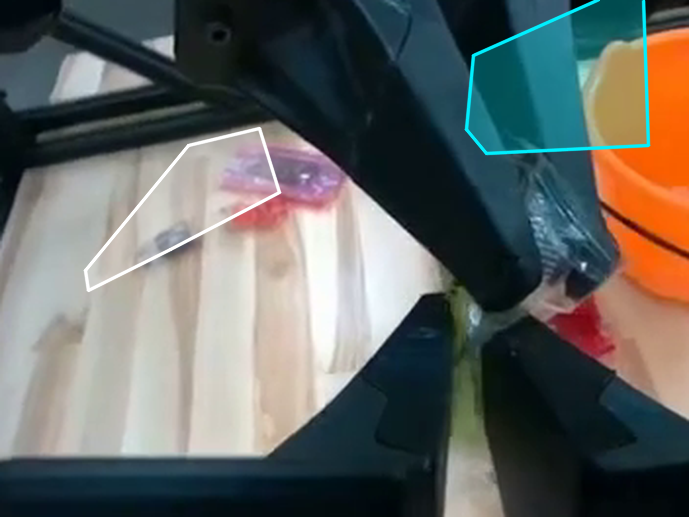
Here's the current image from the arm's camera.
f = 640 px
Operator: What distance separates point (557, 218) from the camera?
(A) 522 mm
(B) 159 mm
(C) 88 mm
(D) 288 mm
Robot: (C)
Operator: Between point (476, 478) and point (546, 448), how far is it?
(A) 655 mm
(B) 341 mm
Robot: (B)
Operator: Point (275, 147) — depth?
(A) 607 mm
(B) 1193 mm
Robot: (A)
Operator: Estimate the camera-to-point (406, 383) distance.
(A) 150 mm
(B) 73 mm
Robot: (B)
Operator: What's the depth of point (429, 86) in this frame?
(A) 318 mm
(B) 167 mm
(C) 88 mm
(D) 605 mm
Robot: (C)
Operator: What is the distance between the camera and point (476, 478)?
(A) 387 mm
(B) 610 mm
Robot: (A)
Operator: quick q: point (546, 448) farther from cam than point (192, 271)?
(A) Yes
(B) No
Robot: (B)
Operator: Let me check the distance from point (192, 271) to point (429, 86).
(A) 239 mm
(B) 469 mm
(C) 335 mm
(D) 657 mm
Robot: (B)
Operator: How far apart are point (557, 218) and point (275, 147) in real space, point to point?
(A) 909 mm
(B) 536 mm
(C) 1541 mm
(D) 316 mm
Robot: (B)
